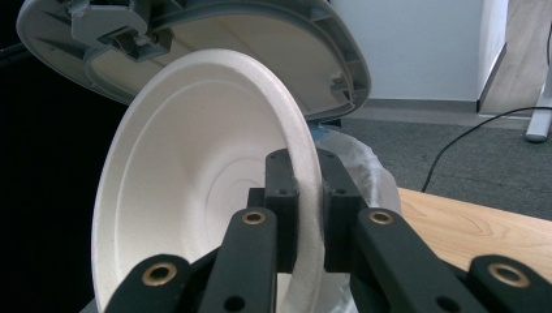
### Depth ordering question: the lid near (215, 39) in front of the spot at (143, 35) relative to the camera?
No

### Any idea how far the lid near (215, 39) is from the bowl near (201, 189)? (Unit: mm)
103 mm

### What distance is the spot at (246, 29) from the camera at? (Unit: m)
0.14 m

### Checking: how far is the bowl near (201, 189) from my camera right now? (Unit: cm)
21 cm

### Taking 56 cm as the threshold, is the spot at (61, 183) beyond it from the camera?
Yes

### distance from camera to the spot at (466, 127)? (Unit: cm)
146 cm

